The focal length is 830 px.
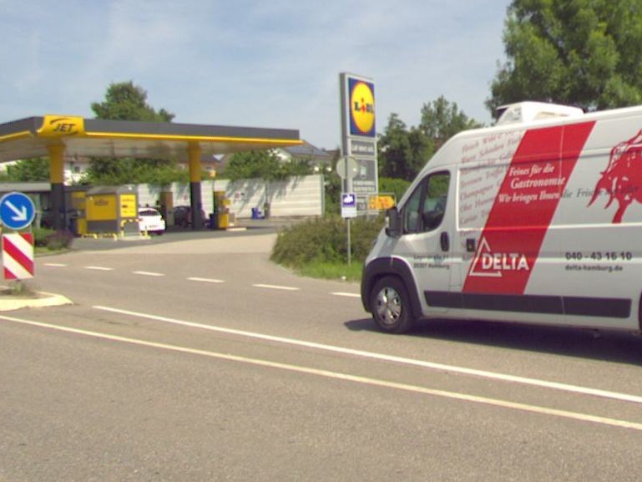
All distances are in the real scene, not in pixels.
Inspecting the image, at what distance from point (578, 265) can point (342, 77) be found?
69.3ft

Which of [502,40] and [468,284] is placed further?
[502,40]

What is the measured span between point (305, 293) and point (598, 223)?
371 inches

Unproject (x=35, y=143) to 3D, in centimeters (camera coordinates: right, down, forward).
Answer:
(-1418, -485, 4464)

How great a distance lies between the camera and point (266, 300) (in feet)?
50.5

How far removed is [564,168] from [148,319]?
7167 mm

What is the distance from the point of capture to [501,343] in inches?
363

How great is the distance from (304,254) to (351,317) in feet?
37.9

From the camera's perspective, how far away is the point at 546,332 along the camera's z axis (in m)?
9.94

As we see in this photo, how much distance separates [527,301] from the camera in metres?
8.53

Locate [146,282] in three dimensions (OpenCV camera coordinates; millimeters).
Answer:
(-4074, 950, 20858)

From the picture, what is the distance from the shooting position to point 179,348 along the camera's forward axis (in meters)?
9.82

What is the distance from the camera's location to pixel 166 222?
57.5 m

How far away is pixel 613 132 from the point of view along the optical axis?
303 inches

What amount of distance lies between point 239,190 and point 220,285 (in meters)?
50.1

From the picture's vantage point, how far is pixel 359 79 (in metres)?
29.0

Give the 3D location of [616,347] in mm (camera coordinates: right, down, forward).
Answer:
(3161, 1113, 8607)

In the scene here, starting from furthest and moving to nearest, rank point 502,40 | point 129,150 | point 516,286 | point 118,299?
point 129,150 → point 502,40 → point 118,299 → point 516,286

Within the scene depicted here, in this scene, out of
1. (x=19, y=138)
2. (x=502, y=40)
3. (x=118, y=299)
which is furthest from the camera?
(x=19, y=138)

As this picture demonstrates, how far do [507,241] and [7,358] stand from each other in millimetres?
5473

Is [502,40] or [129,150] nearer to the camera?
[502,40]

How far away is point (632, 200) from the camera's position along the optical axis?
24.6 feet

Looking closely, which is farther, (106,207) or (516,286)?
(106,207)
